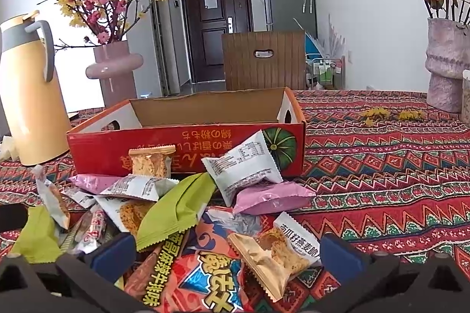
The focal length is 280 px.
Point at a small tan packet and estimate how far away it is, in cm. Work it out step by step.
Pixel: (151, 161)
Edges: (131, 161), (171, 161)
Apparent span = 171 - 131 = 40 px
Physical span ≈ 4.9 cm
Distance = focal length * physical span / apparent span = 280 * 4.9 / 40 = 34.3 cm
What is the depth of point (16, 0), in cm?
225.2
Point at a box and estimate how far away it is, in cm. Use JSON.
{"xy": [111, 137], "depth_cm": 34.6}
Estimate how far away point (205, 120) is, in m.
0.561
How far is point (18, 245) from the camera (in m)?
0.197
